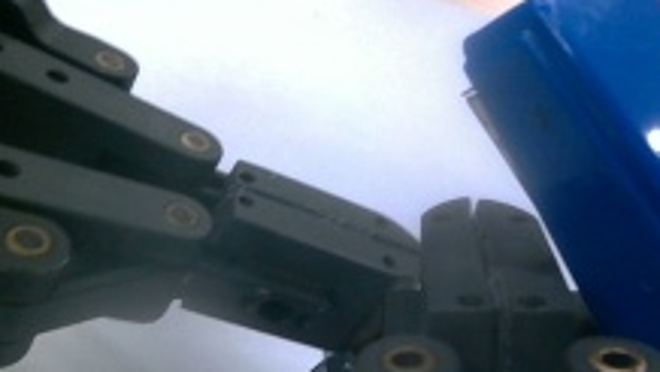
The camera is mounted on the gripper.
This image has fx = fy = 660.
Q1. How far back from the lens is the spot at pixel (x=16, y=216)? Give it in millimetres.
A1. 89 mm

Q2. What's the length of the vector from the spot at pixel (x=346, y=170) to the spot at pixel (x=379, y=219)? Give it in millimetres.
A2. 99 mm

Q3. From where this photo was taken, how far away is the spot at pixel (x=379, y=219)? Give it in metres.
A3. 0.126 m

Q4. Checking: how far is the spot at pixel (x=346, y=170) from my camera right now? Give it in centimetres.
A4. 22.4 cm

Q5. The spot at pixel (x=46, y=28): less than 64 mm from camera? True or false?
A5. False

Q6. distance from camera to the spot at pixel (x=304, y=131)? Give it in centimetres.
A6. 24.3 cm

